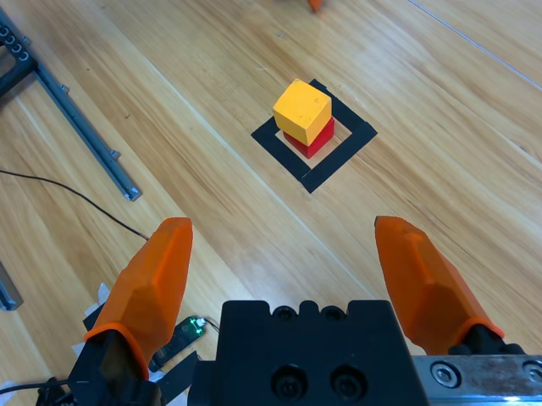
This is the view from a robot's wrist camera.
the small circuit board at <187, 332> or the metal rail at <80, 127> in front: the small circuit board
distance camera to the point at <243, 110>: 40.2 centimeters
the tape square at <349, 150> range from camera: 36.9 centimeters
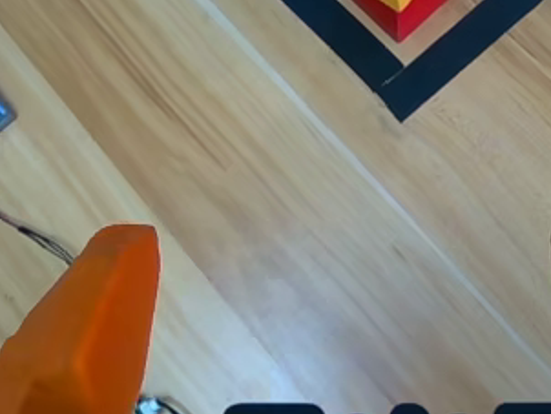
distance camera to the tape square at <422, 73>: 34.4 centimeters
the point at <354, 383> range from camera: 32.4 centimeters
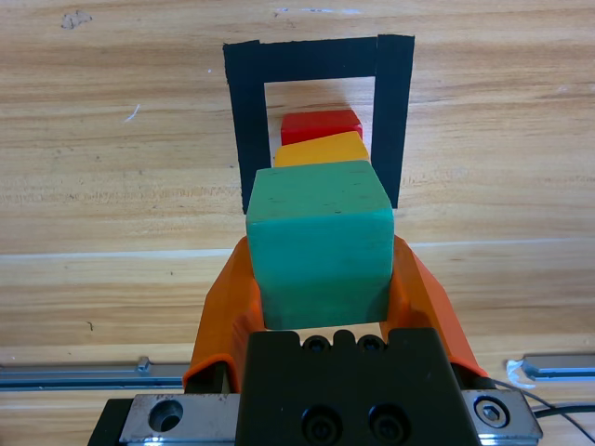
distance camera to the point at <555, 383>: 32.3 centimeters
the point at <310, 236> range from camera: 10.9 centimeters
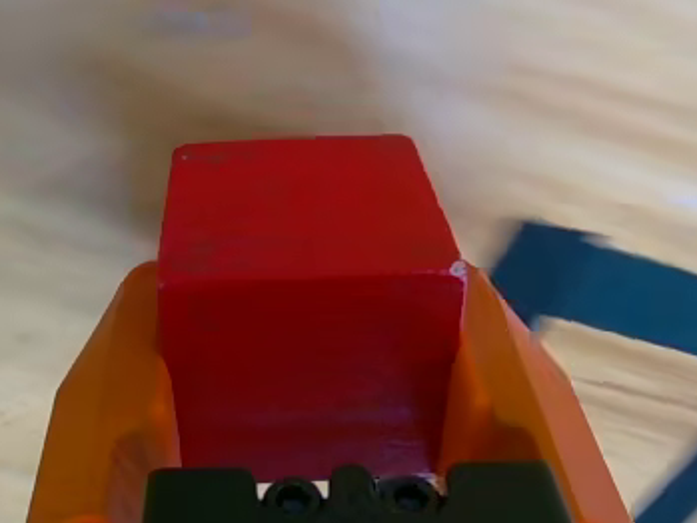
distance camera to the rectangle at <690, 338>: 19.7 centimeters
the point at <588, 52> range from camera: 15.1 centimeters
